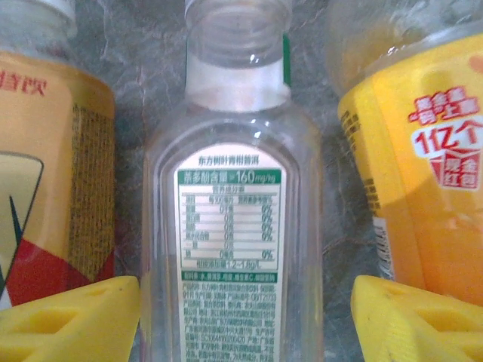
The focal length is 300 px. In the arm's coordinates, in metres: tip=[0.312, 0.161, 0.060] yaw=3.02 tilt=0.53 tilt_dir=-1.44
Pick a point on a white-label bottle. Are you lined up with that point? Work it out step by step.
White-label bottle: pixel (230, 249)
Where the gripper would land: (245, 289)
Error right in the picture ≈ -0.003 m
Error up in the picture ≈ 0.015 m
Picture right, in the arm's axes = (cos(yaw), sin(yaw)) = (cos(3.02), sin(3.02)) = (-0.993, 0.121)
Picture up, in the arm's axes = (-sin(yaw), cos(yaw)) = (-0.121, -0.993)
Move = error right × picture right + error up × picture up = -0.003 × (-0.993, 0.121) + 0.015 × (-0.121, -0.993) = (0.001, -0.015) m
Goal = tip + move = (0.312, 0.161) + (0.001, -0.015) = (0.313, 0.146) m
Distance to move = √(0.001² + (-0.015)²) = 0.015 m
Lined up (within 0.02 m)? 0.015 < 0.02, so yes
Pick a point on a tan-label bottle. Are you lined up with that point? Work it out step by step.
Tan-label bottle: pixel (53, 173)
Where the gripper would land: (245, 289)
Error right in the picture ≈ -0.064 m
Error up in the picture ≈ 0.038 m
Picture right, in the arm's axes = (cos(yaw), sin(yaw)) = (cos(3.02), sin(3.02)) = (-0.993, 0.121)
Picture up, in the arm's axes = (-sin(yaw), cos(yaw)) = (-0.121, -0.993)
Move = error right × picture right + error up × picture up = -0.064 × (-0.993, 0.121) + 0.038 × (-0.121, -0.993) = (0.059, -0.045) m
Goal = tip + move = (0.312, 0.161) + (0.059, -0.045) = (0.371, 0.116) m
Distance to move = √(0.059² + (-0.045)²) = 0.074 m
Lined up (within 0.02 m)? 0.074 ≥ 0.02, so no
